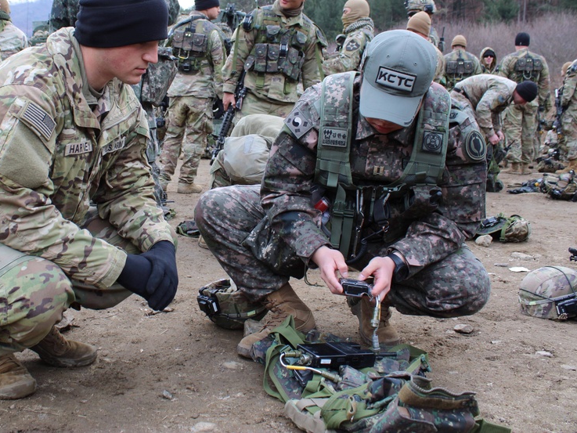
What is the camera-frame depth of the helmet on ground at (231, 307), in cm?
299.0
